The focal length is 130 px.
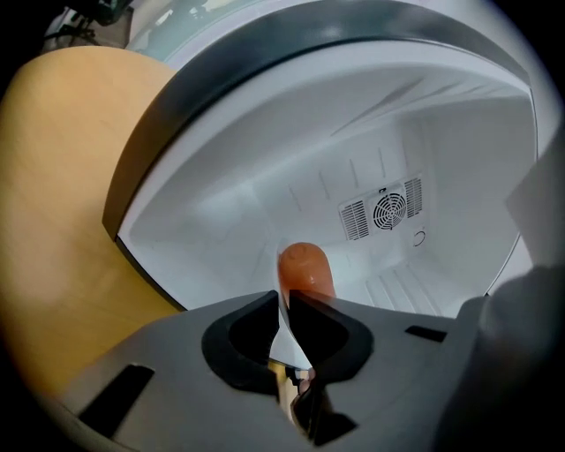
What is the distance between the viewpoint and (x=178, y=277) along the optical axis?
86mm

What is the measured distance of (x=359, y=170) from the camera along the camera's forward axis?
214mm

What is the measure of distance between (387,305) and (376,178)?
28.0cm

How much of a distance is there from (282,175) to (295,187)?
0.109 feet

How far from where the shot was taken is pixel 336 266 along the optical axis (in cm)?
32.0

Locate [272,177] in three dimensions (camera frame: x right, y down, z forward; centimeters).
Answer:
(-2.0, -8.7, 23.5)

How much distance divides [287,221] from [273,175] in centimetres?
9.6

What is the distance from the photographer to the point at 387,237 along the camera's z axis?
0.879 ft

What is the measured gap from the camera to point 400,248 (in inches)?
10.93

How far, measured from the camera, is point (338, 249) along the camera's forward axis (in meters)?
0.297

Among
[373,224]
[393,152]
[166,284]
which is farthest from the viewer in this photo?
[373,224]

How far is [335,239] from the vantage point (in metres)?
0.286

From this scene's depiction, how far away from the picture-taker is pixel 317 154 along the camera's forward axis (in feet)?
0.691

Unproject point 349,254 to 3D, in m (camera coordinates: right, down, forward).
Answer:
(0.160, 0.073, 0.301)

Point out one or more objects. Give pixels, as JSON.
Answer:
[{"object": "orange sausage", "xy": [304, 268]}]

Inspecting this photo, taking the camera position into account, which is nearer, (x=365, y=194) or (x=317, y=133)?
(x=317, y=133)

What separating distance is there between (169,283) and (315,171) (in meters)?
0.249

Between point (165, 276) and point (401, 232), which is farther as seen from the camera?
point (401, 232)
